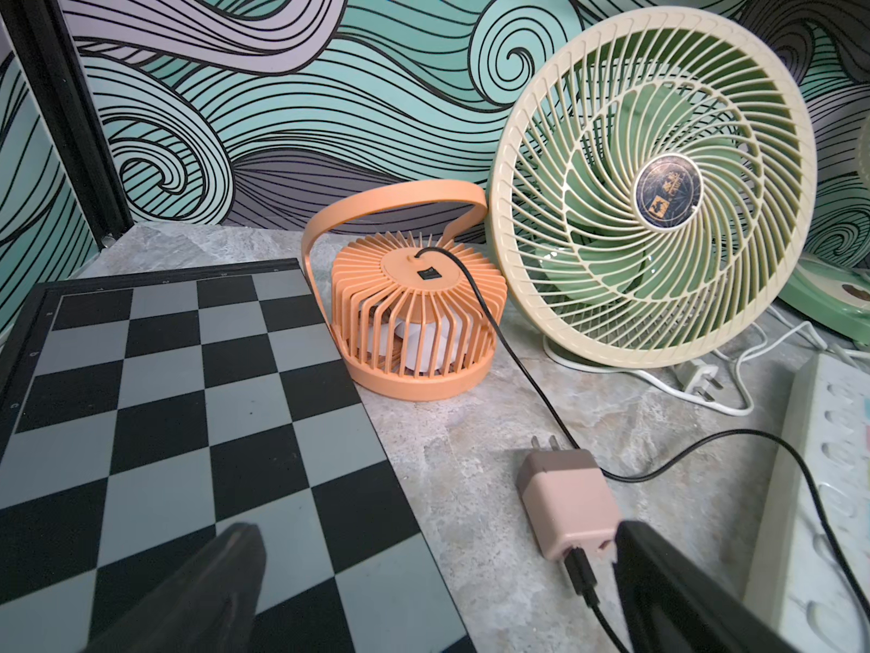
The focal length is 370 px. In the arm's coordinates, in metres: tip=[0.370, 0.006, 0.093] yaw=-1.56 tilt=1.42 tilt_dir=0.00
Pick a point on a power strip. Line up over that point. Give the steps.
Power strip: pixel (865, 433)
Spot straight below the gripper: (420, 617)
Offset right in the picture ≈ 0.299 m
Offset up in the picture ≈ 0.115 m
Picture right, in the arm's axes = (cos(yaw), sin(yaw)) = (cos(-1.56), sin(-1.56)) = (0.011, -1.000)
Picture up, in the arm's axes = (-sin(yaw), cos(yaw)) = (1.000, 0.011)
Move = offset right * picture right + offset up * picture up = 0.299 * (0.011, -1.000) + 0.115 * (1.000, 0.011) = (0.118, -0.298) m
Goal = tip + move = (0.370, 0.006) + (0.118, -0.298) = (0.488, -0.292) m
Distance to move = sqrt(0.118^2 + (-0.298)^2) = 0.321 m
Lined up to begin with (within 0.02 m)? 0.321 >= 0.02, so no
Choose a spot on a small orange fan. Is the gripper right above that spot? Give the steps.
Small orange fan: pixel (412, 334)
Spot straight below the gripper: (420, 617)
Offset right in the picture ≈ -0.012 m
Offset up in the picture ≈ 0.134 m
Picture right, in the arm's axes = (cos(yaw), sin(yaw)) = (cos(-1.56), sin(-1.56)) = (0.011, -1.000)
Picture up, in the arm's axes = (-sin(yaw), cos(yaw)) = (1.000, 0.011)
Move = offset right * picture right + offset up * picture up = -0.012 * (0.011, -1.000) + 0.134 * (1.000, 0.011) = (0.134, 0.013) m
Goal = tip + move = (0.370, 0.006) + (0.134, 0.013) = (0.504, 0.019) m
Distance to move = sqrt(0.134^2 + 0.013^2) = 0.135 m
Lined up (within 0.02 m)? 0.135 >= 0.02, so no
